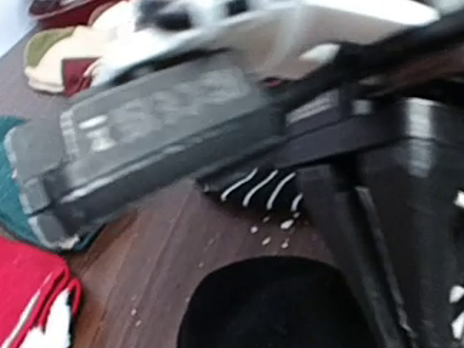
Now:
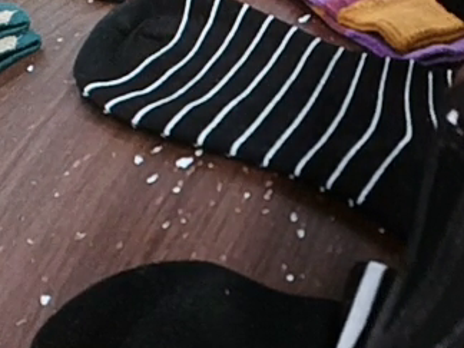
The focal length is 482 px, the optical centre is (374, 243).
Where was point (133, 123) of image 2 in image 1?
[244, 205]
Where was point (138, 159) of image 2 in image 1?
[254, 229]
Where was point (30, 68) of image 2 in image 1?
hidden
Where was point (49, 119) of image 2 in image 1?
[183, 213]
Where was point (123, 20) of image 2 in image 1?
hidden
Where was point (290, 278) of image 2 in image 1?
hidden
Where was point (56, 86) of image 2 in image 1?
[182, 188]
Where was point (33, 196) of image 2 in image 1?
[184, 270]
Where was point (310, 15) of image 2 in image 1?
hidden
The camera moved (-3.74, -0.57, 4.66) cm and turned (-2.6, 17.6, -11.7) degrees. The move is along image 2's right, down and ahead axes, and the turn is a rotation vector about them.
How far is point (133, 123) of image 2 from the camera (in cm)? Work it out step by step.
Same point in image 1: (244, 205)
Lens distortion: too large to triangulate
Estimated depth ≈ 14.1 cm
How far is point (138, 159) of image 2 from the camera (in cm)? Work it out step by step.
Same point in image 1: (254, 229)
Lens distortion: too large to triangulate
Estimated depth ≈ 14.1 cm
